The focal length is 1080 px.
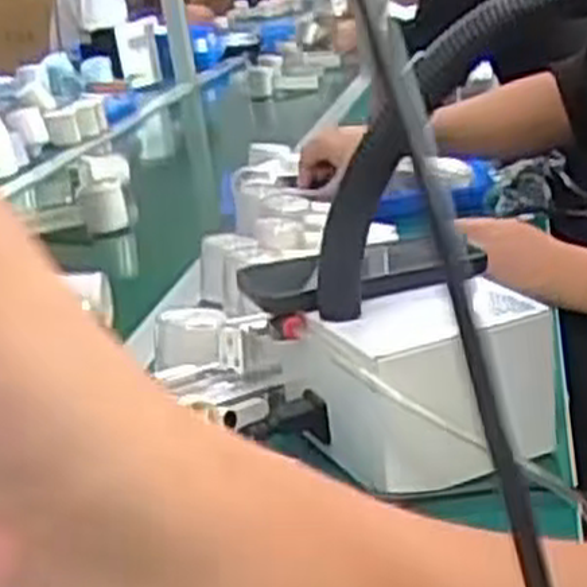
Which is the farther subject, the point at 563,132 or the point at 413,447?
the point at 563,132

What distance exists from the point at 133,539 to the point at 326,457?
1.616ft

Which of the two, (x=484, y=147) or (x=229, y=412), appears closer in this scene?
(x=229, y=412)

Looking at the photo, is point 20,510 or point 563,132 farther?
point 563,132

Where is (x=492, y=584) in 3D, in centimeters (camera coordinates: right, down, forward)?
(5.1, 7.4, 26.7)

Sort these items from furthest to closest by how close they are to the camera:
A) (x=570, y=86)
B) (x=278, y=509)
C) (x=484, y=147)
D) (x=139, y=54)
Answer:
(x=139, y=54) → (x=484, y=147) → (x=570, y=86) → (x=278, y=509)

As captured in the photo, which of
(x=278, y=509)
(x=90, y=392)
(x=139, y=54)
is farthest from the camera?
(x=139, y=54)

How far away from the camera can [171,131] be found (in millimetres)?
2378

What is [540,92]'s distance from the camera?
1224mm

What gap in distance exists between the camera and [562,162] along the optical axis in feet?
4.688

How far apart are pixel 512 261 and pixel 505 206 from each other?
37.9 cm

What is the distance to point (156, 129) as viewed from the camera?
7.633ft

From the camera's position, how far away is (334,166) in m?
1.264

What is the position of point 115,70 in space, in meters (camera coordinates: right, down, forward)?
(-0.333, -0.418, 2.148)

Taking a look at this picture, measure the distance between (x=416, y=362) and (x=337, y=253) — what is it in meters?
0.096

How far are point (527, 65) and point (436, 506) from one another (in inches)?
27.96

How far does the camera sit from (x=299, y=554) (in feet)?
0.800

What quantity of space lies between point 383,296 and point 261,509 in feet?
1.515

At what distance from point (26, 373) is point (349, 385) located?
44.9 cm

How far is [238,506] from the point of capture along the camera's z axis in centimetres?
23.8

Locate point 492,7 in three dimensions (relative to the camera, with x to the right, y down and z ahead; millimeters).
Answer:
(111, -159, 609)

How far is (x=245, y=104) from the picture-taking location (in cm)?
224.5

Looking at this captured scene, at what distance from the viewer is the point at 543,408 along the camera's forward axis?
0.670 metres
